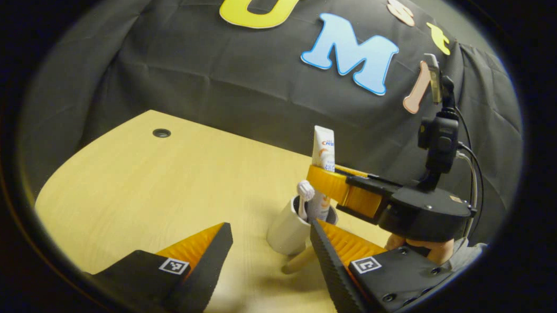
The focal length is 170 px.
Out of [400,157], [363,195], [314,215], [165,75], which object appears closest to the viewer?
[363,195]

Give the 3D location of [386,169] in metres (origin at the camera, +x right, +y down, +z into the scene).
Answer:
(0.574, 0.087, 0.769)

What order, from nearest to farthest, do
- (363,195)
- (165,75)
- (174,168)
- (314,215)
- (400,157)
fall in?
(363,195)
(314,215)
(174,168)
(165,75)
(400,157)

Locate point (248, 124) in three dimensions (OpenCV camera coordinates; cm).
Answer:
(-11.4, -13.8, 62.9)

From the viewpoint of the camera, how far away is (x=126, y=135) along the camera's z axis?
31.8 centimetres

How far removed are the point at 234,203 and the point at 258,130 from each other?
1.316ft

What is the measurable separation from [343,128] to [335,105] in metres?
0.116

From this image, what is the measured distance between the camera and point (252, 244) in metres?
0.239

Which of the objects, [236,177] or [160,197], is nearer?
[160,197]

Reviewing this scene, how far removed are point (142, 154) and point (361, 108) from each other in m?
0.765

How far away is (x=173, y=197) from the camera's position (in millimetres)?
253

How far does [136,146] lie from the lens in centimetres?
30.7

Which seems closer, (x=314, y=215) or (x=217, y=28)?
(x=314, y=215)

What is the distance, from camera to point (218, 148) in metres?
0.466

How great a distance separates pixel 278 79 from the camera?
54.7 centimetres

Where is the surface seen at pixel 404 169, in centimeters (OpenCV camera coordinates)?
(72.4, 9.3, 77.5)

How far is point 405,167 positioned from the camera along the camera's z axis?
76.8 centimetres

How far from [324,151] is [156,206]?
279 mm

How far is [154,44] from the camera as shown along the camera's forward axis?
394 millimetres

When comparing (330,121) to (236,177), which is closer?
(236,177)

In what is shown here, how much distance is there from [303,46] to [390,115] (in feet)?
1.625

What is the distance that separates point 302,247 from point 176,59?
0.758 meters

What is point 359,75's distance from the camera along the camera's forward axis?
1.833 ft
